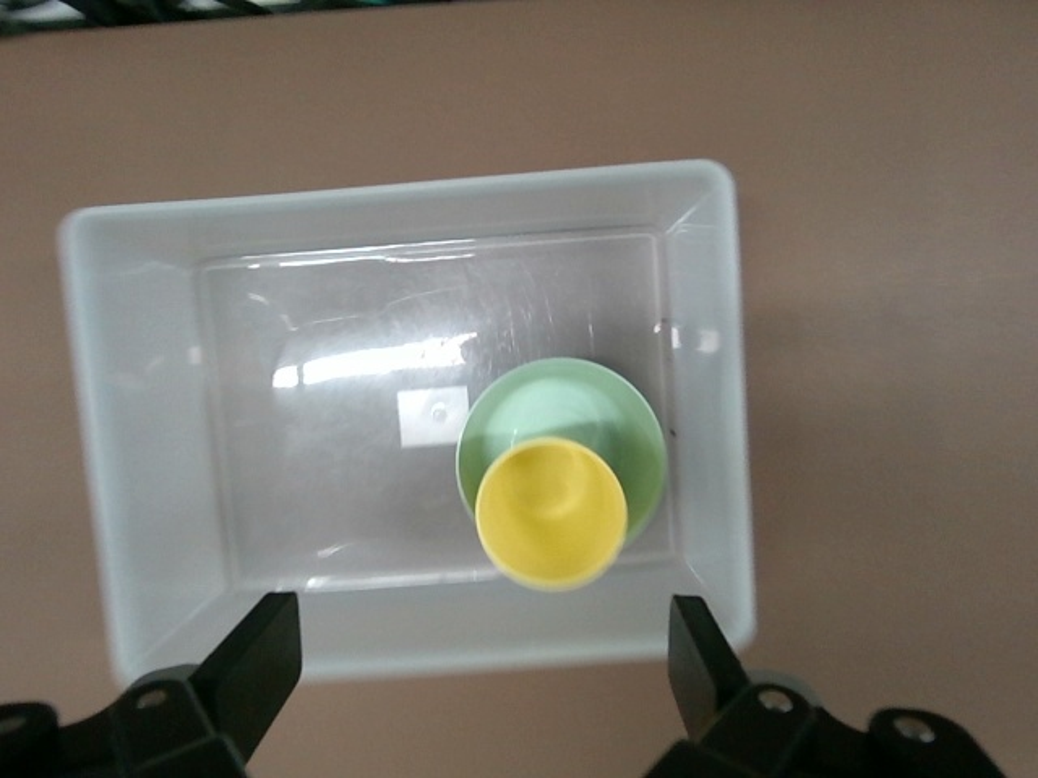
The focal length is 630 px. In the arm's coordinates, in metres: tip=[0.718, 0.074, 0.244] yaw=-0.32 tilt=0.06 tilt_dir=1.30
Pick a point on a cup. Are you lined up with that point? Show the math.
Cup: pixel (550, 514)
Spot straight below the gripper: (506, 502)
Gap right in the picture ≈ 0.024 m
Gap up in the picture ≈ -0.010 m
Picture right, in the arm's axes = (cos(yaw), sin(yaw)) = (cos(-0.32), sin(-0.32)) = (0.949, -0.315)
Picture up, in the arm's axes = (-sin(yaw), cos(yaw)) = (0.315, 0.949)
Move = gap right × picture right + gap up × picture up = 0.024 × (0.949, -0.315) + (-0.010) × (0.315, 0.949) = (0.020, -0.017) m
New position = tip + move = (0.718, 0.074) + (0.020, -0.017) = (0.738, 0.057) m
Length of the move = √(0.020² + (-0.017)²) = 0.026 m
Lined up (within 0.02 m)? 0.026 ≥ 0.02, so no
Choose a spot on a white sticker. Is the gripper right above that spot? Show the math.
White sticker: pixel (432, 418)
Spot straight below the gripper: (506, 502)
Gap right in the picture ≈ -0.049 m
Gap up in the picture ≈ 0.042 m
Picture right, in the arm's axes = (cos(yaw), sin(yaw)) = (cos(-0.32), sin(-0.32)) = (0.949, -0.315)
Picture up, in the arm's axes = (-sin(yaw), cos(yaw)) = (0.315, 0.949)
Move = gap right × picture right + gap up × picture up = -0.049 × (0.949, -0.315) + 0.042 × (0.315, 0.949) = (-0.033, 0.055) m
New position = tip + move = (0.718, 0.074) + (-0.033, 0.055) = (0.685, 0.129) m
Length of the move = √((-0.033)² + 0.055²) = 0.064 m
Lined up (within 0.02 m)? 0.064 ≥ 0.02, so no
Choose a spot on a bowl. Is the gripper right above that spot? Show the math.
Bowl: pixel (584, 404)
Spot straight below the gripper: (506, 502)
Gap right in the picture ≈ 0.047 m
Gap up in the picture ≈ 0.050 m
Picture right, in the arm's axes = (cos(yaw), sin(yaw)) = (cos(-0.32), sin(-0.32)) = (0.949, -0.315)
Picture up, in the arm's axes = (-sin(yaw), cos(yaw)) = (0.315, 0.949)
Move = gap right × picture right + gap up × picture up = 0.047 × (0.949, -0.315) + 0.050 × (0.315, 0.949) = (0.060, 0.033) m
New position = tip + move = (0.718, 0.074) + (0.060, 0.033) = (0.778, 0.107) m
Length of the move = √(0.060² + 0.033²) = 0.068 m
Lined up (within 0.02 m)? 0.068 ≥ 0.02, so no
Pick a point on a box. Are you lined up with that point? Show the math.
Box: pixel (140, 404)
Spot straight below the gripper: (506, 502)
Gap right in the picture ≈ -0.199 m
Gap up in the picture ≈ 0.057 m
Picture right, in the arm's axes = (cos(yaw), sin(yaw)) = (cos(-0.32), sin(-0.32)) = (0.949, -0.315)
Picture up, in the arm's axes = (-sin(yaw), cos(yaw)) = (0.315, 0.949)
Move = gap right × picture right + gap up × picture up = -0.199 × (0.949, -0.315) + 0.057 × (0.315, 0.949) = (-0.171, 0.117) m
New position = tip + move = (0.718, 0.074) + (-0.171, 0.117) = (0.547, 0.191) m
Length of the move = √((-0.171)² + 0.117²) = 0.207 m
Lined up (within 0.02 m)? 0.207 ≥ 0.02, so no
